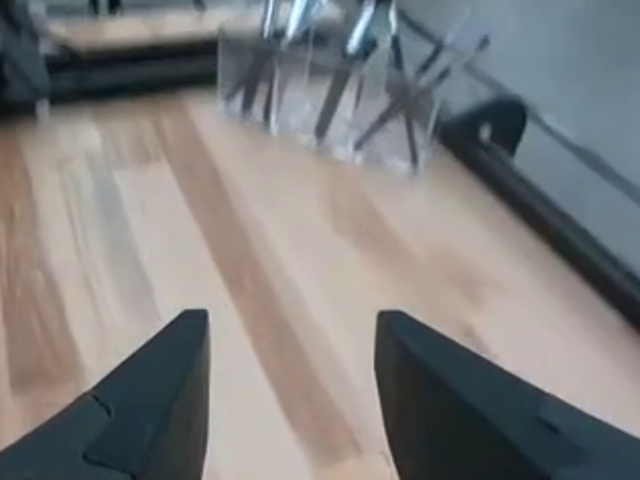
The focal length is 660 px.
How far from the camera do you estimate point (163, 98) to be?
56.4 centimetres

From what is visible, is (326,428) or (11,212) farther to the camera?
(11,212)

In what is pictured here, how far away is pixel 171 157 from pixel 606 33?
3.109m

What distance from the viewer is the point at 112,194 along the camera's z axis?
45.6 centimetres

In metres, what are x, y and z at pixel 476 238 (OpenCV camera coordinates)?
(0.106, -0.001, 0.475)

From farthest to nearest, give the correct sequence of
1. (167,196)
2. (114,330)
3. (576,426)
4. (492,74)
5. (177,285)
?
(492,74) > (167,196) > (177,285) > (114,330) > (576,426)

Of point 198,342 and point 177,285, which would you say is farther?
point 177,285

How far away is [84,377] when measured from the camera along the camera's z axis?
0.338m

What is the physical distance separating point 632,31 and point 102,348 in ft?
11.080

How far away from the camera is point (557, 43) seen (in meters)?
2.990

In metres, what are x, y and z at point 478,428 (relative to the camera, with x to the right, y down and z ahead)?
(0.017, 0.020, 0.074)

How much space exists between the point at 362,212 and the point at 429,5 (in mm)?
2984

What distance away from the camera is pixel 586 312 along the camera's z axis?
1.421 feet

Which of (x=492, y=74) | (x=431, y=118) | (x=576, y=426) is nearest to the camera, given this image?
(x=576, y=426)

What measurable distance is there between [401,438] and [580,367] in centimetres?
33.3

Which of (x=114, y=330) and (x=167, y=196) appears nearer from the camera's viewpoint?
(x=114, y=330)

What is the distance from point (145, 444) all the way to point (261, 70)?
1.629 ft

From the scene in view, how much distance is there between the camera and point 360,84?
1.669 ft

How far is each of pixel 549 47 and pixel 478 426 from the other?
3159 millimetres

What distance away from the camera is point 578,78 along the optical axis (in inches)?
108.58

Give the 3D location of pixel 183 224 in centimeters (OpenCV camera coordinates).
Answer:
(-9.4, -1.0, 44.2)

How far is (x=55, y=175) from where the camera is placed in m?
0.463

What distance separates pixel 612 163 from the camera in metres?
2.276
